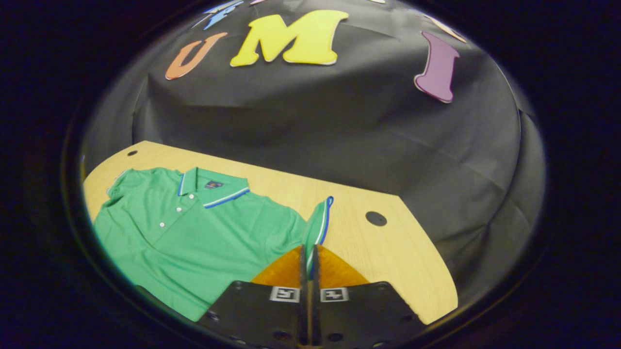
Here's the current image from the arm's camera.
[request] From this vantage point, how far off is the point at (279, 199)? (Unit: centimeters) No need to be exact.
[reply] 32 centimeters from the camera.
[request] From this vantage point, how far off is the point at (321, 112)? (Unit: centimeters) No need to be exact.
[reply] 37 centimeters from the camera.
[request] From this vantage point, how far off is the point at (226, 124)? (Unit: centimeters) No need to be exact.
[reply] 41 centimeters from the camera.
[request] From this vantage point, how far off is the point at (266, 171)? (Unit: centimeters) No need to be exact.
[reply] 42 centimeters from the camera.
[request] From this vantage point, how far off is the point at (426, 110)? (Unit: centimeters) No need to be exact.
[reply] 30 centimeters from the camera.
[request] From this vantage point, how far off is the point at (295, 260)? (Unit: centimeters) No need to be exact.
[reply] 11 centimeters from the camera.
